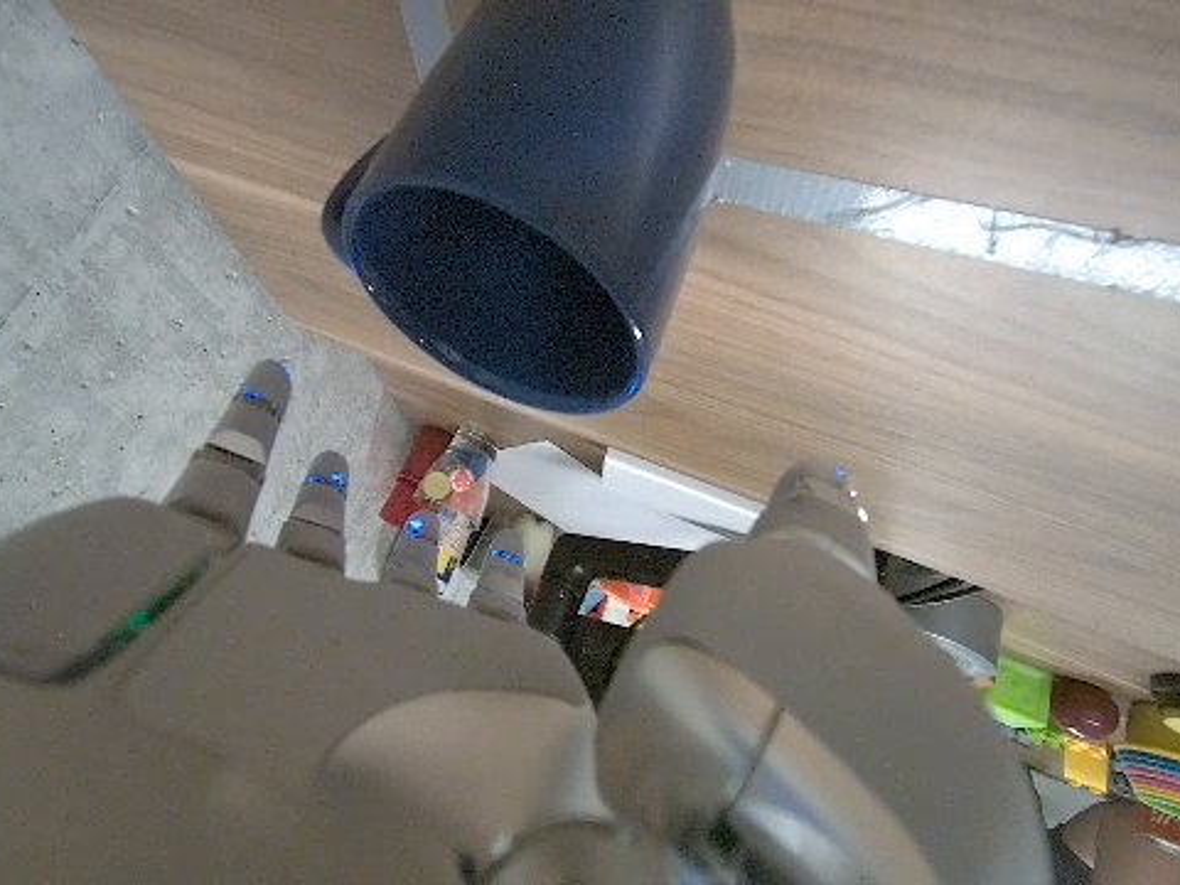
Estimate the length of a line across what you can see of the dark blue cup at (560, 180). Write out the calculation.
Actual size ≈ 7.3 cm
Edge pixels: (393, 125), (696, 226)
Apparent size = √((696 - 393)² + (226 - 125)²) = 319 px
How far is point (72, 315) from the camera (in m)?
0.328
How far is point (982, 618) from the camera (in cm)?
49.0
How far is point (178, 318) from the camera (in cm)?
39.3
